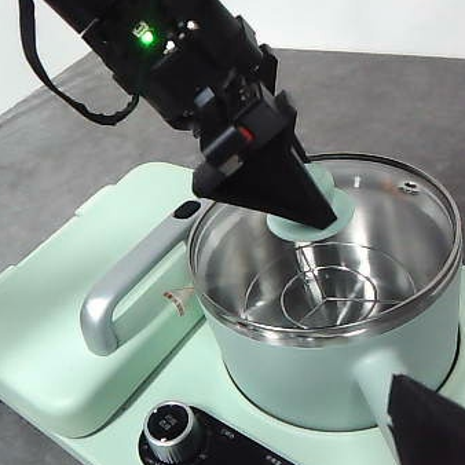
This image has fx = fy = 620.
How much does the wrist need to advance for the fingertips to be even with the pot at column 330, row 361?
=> 0.179 metres.
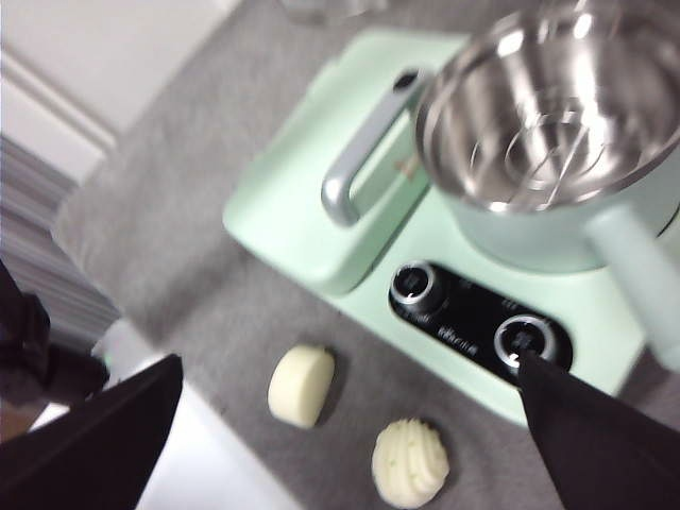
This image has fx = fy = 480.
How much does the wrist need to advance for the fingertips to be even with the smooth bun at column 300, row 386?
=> 0.215 metres.
